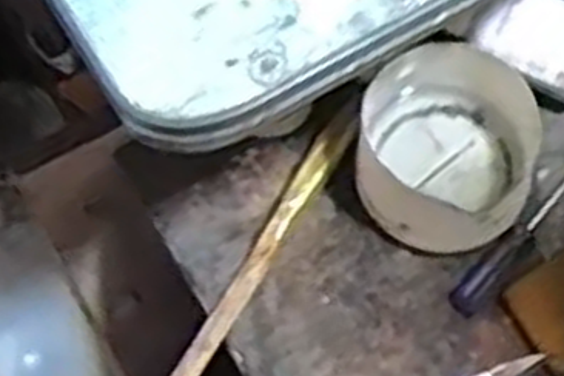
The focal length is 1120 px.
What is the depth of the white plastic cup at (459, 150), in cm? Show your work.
Opposite edges: (447, 41), (447, 256)
Real size ≈ 10.9 cm
Size in pixels = 256 - 41 = 215 px
Distance = focal length × real size / size in pixels = 1120 × 10.9 / 215 = 56.8 cm
